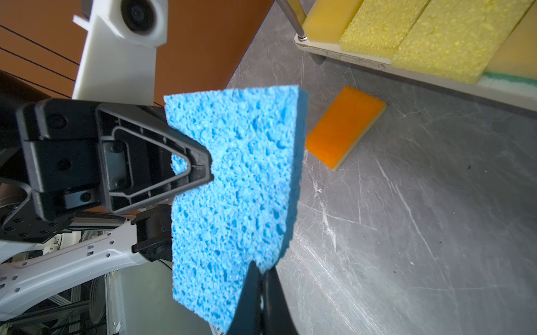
> Tell me the distance from the camera to the pale tan sponge at pixel [459, 31].
The pale tan sponge at pixel [459, 31] sits about 18.0 cm away.
> How much jaw opening does the orange sponge at pixel [355, 110] require?
Maybe 6.9 cm.
> How far does the blue sponge at pixel [233, 218] sit from the orange sponge at pixel [355, 110]?
Straight line: 26.4 cm.
